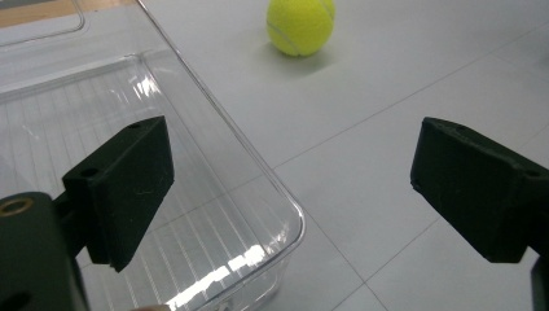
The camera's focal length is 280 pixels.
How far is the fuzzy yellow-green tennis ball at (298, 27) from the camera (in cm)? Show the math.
Physical size ≈ 6.0 cm
Edge pixels: (267, 27), (332, 27)
Size in the image = 332 - 267 = 65 px
Depth = focal length · physical size / size in the image = 280 · 6.0 / 65 = 25.8 cm
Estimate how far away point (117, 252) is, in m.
0.068
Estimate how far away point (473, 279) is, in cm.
16.1
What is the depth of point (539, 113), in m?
0.260
